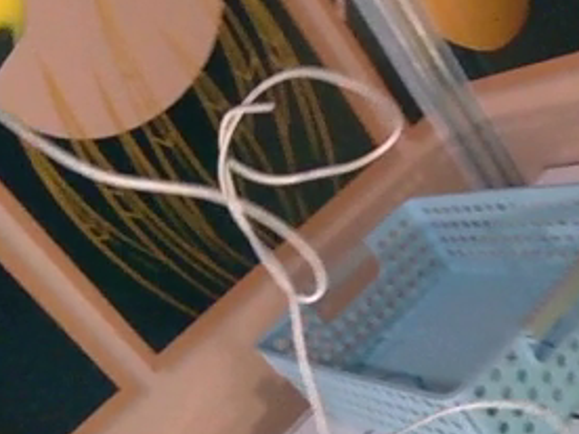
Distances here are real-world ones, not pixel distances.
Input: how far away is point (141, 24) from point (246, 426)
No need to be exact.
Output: Roughly 375 mm.
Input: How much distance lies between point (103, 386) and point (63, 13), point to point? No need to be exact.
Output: Roughly 315 mm.
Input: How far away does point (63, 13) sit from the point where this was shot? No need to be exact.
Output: Roughly 746 mm.
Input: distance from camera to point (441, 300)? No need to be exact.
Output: Roughly 739 mm.
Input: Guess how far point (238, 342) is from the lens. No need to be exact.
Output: Roughly 793 mm.
